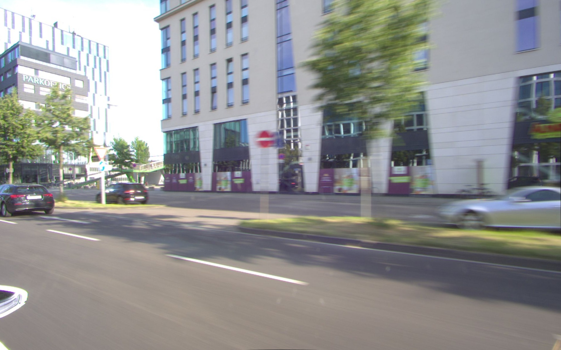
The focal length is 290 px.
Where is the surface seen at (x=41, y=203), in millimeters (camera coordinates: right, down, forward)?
(-10724, 1001, 12823)

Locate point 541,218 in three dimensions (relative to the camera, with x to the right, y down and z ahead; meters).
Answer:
(6.78, 0.95, 7.47)

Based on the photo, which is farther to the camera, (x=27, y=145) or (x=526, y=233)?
(x=27, y=145)

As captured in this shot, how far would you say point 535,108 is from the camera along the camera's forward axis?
1859cm

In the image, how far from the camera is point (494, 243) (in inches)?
239

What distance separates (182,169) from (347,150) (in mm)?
19155

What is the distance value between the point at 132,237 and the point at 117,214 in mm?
6559

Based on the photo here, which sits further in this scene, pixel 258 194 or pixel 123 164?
pixel 123 164

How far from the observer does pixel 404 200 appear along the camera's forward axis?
17988mm

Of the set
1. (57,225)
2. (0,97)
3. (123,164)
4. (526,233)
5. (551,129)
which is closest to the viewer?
(526,233)

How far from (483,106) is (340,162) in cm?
962

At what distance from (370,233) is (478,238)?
2.46m

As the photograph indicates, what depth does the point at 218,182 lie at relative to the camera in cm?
2932

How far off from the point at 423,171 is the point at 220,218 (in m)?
14.4

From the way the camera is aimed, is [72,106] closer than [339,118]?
No

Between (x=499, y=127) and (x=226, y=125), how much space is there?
72.2 feet

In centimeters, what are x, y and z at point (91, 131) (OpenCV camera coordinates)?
(-1340, -330, 2028)

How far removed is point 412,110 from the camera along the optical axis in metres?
7.35

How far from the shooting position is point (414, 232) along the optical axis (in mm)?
7681

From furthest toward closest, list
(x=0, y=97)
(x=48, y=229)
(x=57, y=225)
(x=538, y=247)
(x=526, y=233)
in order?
1. (x=0, y=97)
2. (x=57, y=225)
3. (x=48, y=229)
4. (x=526, y=233)
5. (x=538, y=247)

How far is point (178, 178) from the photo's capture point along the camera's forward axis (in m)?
32.7

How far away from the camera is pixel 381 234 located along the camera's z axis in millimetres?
7351

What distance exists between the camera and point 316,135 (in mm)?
23261
